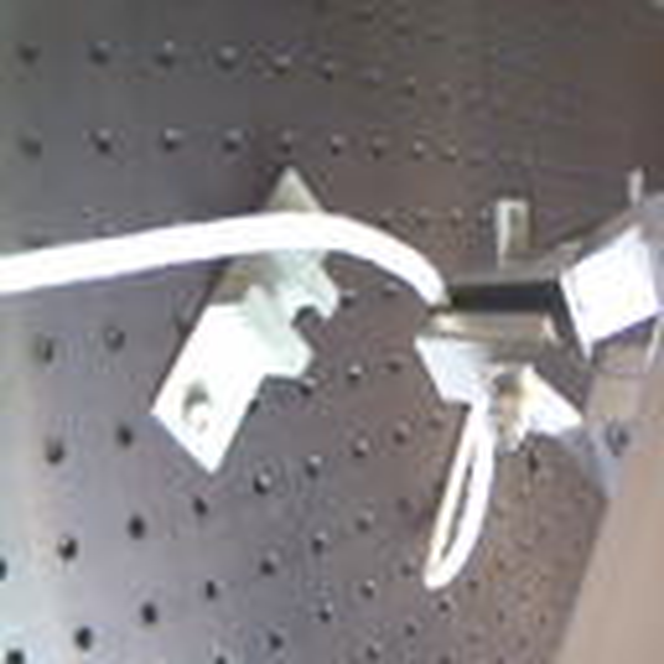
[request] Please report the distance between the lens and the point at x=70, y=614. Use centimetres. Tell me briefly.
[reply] Roughly 16.1 cm from the viewpoint.
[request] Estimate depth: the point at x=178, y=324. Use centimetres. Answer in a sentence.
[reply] It's about 19.1 cm away.
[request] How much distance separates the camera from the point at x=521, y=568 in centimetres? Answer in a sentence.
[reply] It's about 30.7 cm away.
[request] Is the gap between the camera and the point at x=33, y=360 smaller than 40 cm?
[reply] yes
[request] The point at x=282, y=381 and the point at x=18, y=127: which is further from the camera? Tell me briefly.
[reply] The point at x=282, y=381.
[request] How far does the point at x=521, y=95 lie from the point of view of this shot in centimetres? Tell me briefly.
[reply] Estimated at 31.7 cm.
